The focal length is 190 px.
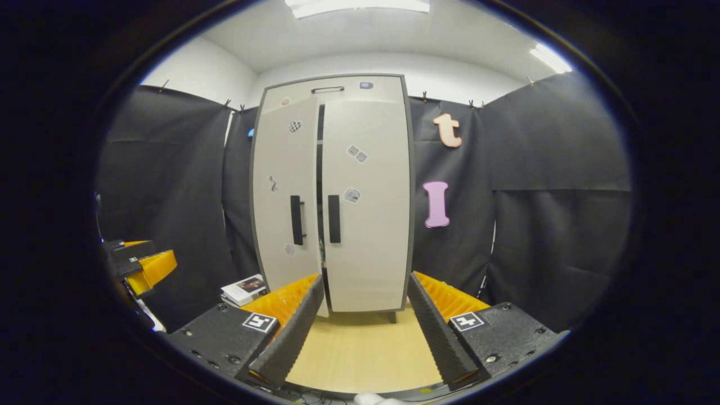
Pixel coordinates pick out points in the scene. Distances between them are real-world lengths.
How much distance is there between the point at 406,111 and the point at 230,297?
1112 millimetres

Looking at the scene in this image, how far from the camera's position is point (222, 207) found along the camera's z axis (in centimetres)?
103.1

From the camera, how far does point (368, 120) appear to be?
456mm

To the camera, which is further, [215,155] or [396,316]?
[215,155]

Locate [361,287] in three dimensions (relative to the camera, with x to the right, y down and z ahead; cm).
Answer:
(0.3, 29.1, 52.6)

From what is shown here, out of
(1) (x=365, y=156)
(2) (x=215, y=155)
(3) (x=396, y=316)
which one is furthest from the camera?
(2) (x=215, y=155)

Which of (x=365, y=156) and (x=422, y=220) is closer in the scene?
(x=365, y=156)

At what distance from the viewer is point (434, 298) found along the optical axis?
0.101 meters

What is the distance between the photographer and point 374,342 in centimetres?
52.2

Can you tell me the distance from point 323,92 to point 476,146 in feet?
3.223

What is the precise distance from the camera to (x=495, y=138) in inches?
31.52

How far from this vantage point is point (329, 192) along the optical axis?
475mm

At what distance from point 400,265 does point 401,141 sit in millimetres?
420

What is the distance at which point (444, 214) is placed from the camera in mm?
1019

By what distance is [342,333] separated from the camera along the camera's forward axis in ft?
1.896

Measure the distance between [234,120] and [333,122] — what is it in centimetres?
110.5

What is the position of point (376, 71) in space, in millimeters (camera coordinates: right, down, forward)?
(119, -1136, 970)

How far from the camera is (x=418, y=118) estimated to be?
3.203ft

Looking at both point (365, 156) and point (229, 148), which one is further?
point (229, 148)

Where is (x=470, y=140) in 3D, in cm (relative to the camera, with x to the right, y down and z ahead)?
(70.7, -48.5, 92.8)

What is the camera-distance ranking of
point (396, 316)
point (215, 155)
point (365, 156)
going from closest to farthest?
point (365, 156)
point (396, 316)
point (215, 155)

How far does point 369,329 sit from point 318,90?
1072mm

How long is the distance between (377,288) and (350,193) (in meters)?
0.351
